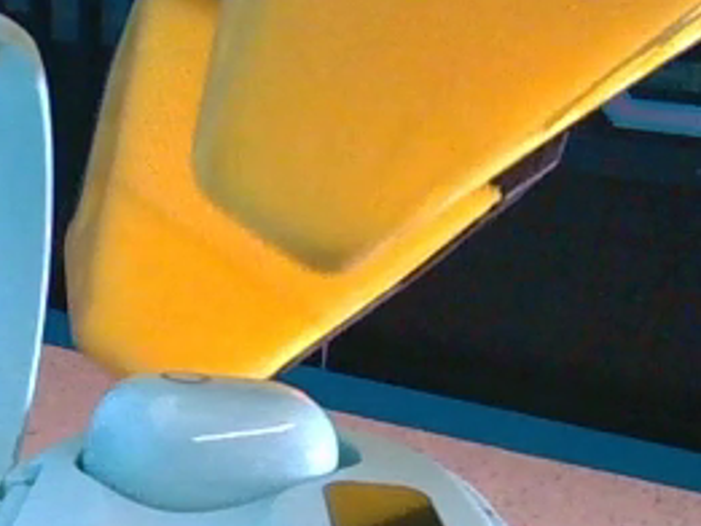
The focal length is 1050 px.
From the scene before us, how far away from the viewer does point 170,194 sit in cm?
11.8

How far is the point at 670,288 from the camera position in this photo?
682 mm

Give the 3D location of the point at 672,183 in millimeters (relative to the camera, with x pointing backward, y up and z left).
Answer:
(-660, 49, -194)

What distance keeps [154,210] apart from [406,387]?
65.6cm

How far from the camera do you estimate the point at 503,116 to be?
3.05 inches

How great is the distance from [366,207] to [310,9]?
0.015 metres

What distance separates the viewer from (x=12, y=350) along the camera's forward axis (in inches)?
3.75

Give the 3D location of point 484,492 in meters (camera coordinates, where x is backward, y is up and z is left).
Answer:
(-0.628, -0.133, -0.076)

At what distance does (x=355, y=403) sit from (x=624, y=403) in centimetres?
17.7

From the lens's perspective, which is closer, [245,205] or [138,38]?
[245,205]

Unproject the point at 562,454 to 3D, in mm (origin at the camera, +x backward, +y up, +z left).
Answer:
(-694, -122, -133)

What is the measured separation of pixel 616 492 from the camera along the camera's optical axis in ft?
2.105

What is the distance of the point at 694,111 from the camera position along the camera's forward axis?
643mm

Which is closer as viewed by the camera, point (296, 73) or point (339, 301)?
point (296, 73)

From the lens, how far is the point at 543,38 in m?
0.076

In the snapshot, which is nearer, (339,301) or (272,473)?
(272,473)

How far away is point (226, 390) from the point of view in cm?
8.7

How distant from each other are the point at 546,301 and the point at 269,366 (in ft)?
1.997

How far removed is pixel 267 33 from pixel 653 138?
611 mm

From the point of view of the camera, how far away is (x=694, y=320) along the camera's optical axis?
68.3 centimetres

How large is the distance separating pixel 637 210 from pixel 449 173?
619 millimetres
